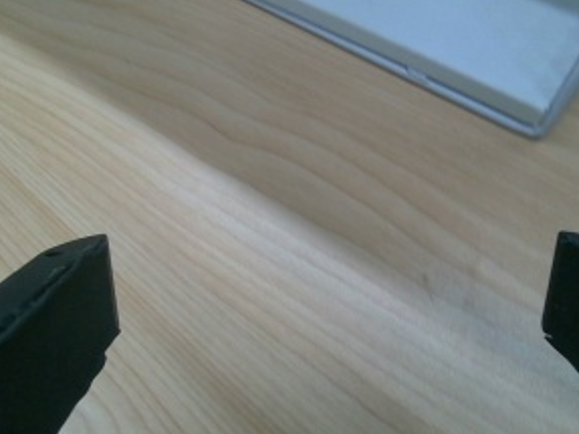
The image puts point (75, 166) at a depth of 7 inches.
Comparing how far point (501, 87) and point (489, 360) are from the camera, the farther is point (501, 87).
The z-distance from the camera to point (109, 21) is 9 inches.
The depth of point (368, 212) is 7 inches.
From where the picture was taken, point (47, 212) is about 7 inches away.
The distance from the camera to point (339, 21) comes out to 8 inches.
